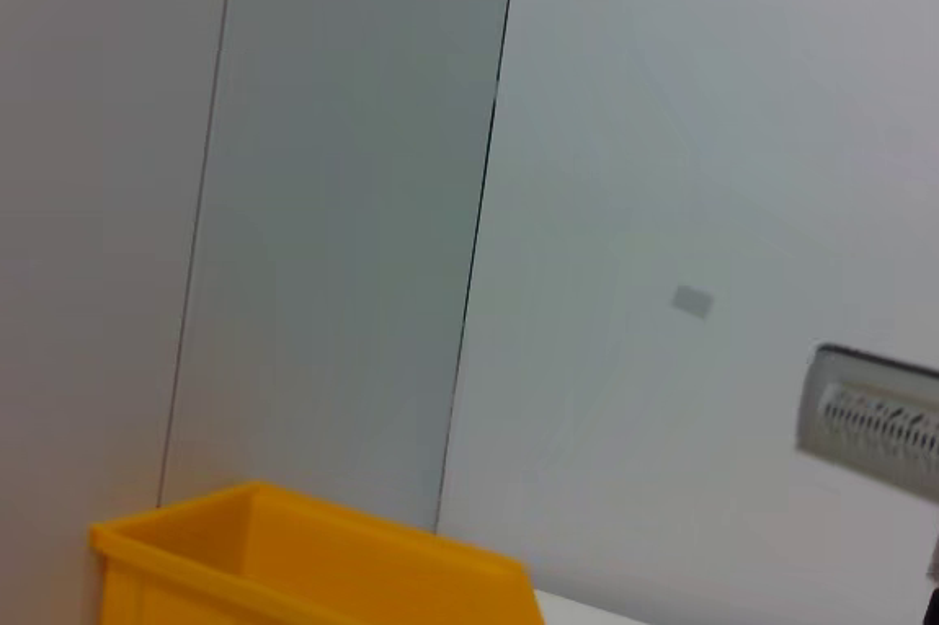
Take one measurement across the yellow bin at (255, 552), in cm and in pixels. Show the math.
Real size ≈ 20.8 cm
Edge pixels: (102, 554), (492, 554)
Size in the image = 492 − 102 = 390 px
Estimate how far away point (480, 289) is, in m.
0.94
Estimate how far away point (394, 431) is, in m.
0.83
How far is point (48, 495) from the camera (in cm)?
48.2
